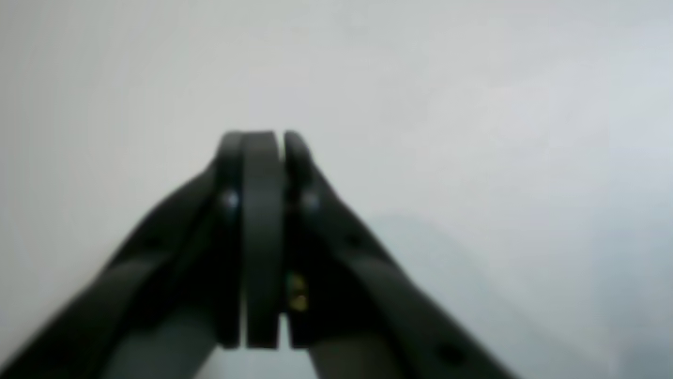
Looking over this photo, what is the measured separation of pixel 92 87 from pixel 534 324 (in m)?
0.191

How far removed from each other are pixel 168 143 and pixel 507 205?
0.415 ft

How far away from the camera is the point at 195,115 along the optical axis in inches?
7.80

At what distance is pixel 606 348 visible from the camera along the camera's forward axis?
0.166m

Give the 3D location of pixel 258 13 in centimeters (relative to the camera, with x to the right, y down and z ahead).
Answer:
(-3.1, -6.9, 19.9)

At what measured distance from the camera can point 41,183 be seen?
20.6 cm

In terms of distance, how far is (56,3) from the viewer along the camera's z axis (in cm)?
21.5

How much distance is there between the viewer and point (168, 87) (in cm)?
20.2

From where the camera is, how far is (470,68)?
0.602ft

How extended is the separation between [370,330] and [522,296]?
0.113m

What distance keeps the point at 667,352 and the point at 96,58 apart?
230mm

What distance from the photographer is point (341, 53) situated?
0.191 m

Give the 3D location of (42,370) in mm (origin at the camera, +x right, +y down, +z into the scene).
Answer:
(-35, 22, 56)

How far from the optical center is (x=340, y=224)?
9.2 cm

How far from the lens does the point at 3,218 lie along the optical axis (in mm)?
207

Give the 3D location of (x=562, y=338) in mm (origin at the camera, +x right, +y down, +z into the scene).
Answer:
(68, 46, 169)

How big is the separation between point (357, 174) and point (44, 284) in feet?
0.452
